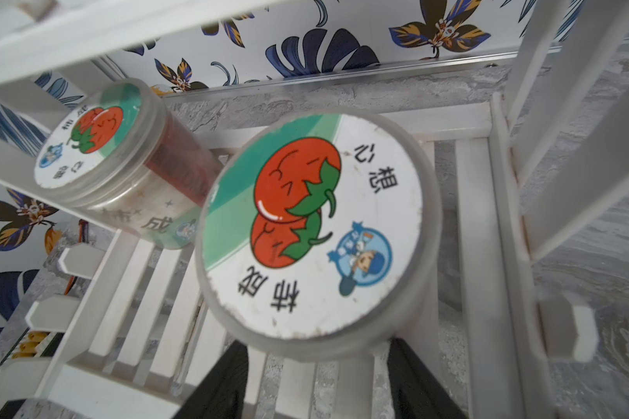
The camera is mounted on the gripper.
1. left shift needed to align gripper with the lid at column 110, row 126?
Yes.
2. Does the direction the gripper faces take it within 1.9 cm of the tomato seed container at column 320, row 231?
No.
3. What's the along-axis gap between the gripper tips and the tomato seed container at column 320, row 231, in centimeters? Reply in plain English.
To be level with the tomato seed container at column 320, row 231, the gripper must still advance 1.6 cm.
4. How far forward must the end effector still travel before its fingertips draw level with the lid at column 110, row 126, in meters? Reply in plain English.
Along the gripper's pointing direction, the lid at column 110, row 126 lies ahead of the fingertips by 0.089 m.
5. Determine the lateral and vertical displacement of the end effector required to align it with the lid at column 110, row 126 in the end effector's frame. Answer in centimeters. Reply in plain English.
The alignment correction needed for the lid at column 110, row 126 in the gripper frame is 12.1 cm to the left and 5.9 cm up.
